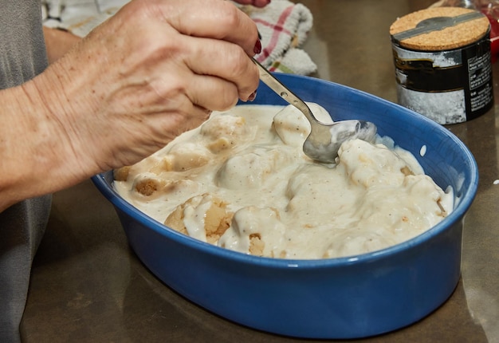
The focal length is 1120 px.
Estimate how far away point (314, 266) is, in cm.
69.3
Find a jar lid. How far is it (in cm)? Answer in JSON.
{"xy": [439, 29], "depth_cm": 94.5}
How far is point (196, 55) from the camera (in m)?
0.740
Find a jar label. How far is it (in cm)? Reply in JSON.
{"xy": [448, 75], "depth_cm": 92.9}
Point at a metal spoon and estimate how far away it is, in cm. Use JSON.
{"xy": [321, 132], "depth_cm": 86.1}
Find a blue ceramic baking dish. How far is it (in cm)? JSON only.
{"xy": [322, 281], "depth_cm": 70.5}
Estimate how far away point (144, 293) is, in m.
0.823
